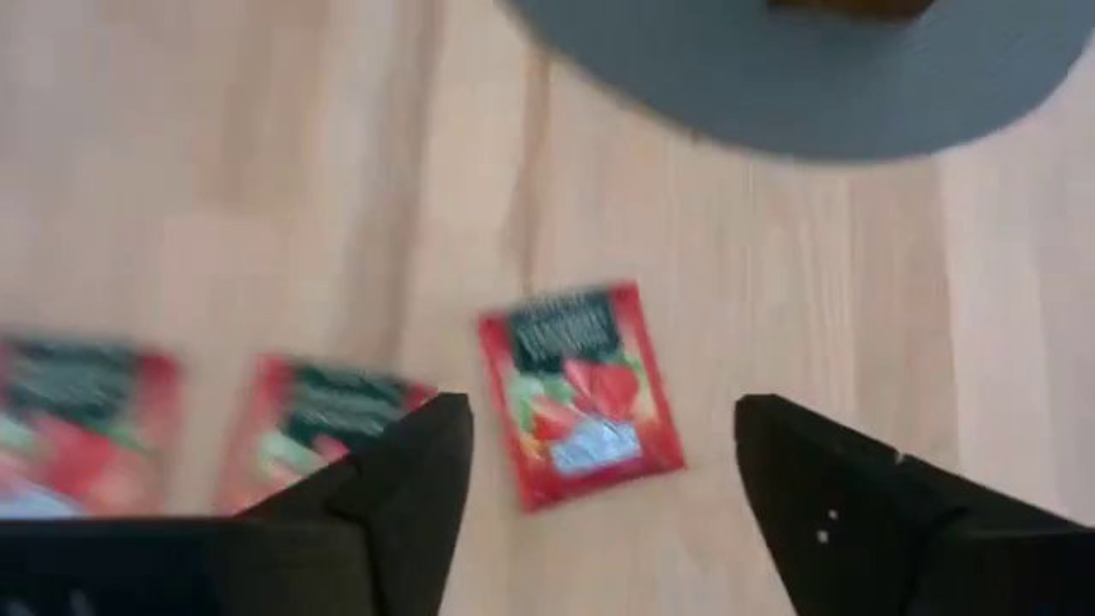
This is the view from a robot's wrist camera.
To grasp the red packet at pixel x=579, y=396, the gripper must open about 6 centimeters.
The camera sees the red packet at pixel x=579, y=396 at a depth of 21 centimeters.
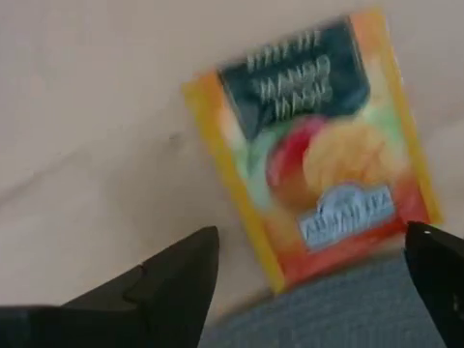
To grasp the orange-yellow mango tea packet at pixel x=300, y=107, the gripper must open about 6 centimeters.
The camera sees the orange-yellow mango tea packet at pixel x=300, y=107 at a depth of 10 centimeters.
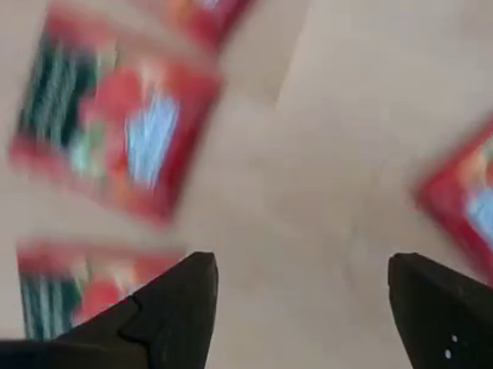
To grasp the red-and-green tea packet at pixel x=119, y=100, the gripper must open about 8 centimeters.
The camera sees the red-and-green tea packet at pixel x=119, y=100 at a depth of 16 centimeters.
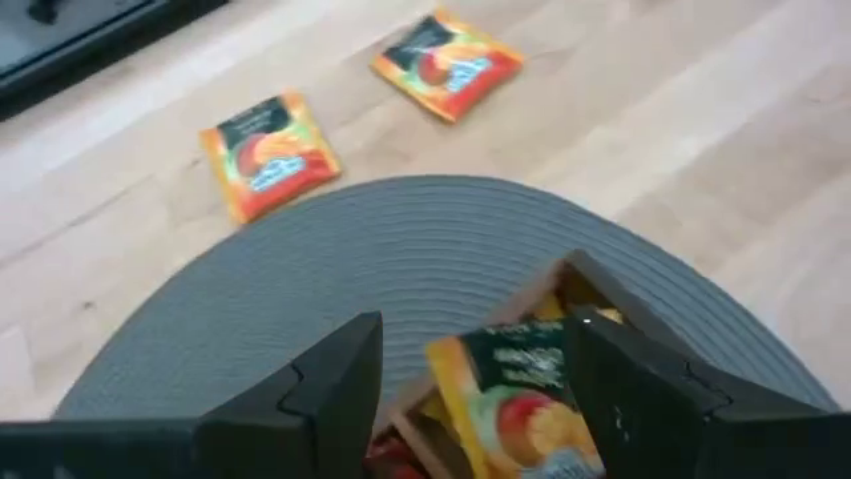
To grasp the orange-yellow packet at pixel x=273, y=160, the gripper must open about 7 centimeters.
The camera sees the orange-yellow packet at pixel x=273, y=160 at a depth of 25 centimeters.
